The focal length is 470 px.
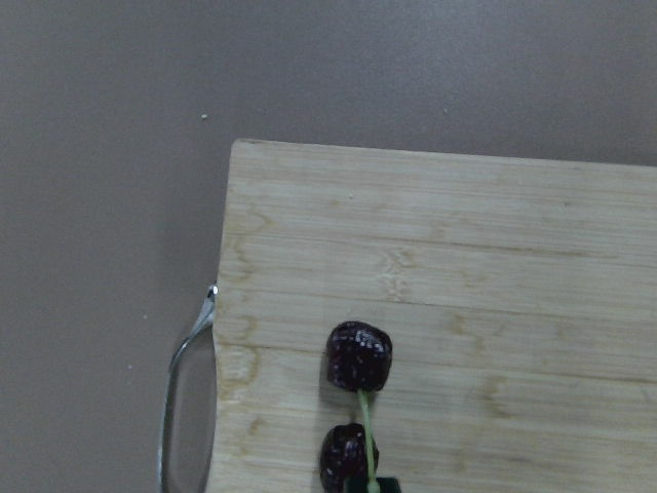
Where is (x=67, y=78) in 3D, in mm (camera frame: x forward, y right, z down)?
(227, -126, -80)

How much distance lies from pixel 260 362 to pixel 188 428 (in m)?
0.05

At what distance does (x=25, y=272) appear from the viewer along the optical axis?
0.22m

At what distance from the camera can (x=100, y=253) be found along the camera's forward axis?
217mm

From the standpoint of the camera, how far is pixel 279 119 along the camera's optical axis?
0.724ft

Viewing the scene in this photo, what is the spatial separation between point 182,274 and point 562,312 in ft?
0.53

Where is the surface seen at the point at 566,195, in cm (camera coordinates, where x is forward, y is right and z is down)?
(19.4, 9.7, -2.0)

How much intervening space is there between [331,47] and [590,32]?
0.398ft

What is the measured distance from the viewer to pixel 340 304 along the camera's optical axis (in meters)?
0.19

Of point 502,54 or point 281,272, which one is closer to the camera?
point 281,272

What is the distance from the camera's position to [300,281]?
0.19m

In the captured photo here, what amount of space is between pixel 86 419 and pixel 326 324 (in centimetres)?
11.6

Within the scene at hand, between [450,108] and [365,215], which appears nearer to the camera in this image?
[365,215]

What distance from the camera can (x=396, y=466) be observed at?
0.604 ft

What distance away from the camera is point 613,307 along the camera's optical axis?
18.7 cm

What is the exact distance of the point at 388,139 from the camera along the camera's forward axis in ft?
0.71

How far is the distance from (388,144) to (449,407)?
0.12 m

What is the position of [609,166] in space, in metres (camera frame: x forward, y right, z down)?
(0.195, 0.115, -0.032)

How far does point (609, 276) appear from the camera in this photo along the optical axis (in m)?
0.19

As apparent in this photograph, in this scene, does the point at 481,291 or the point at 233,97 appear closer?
the point at 481,291

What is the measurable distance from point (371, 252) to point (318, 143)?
6.0 centimetres
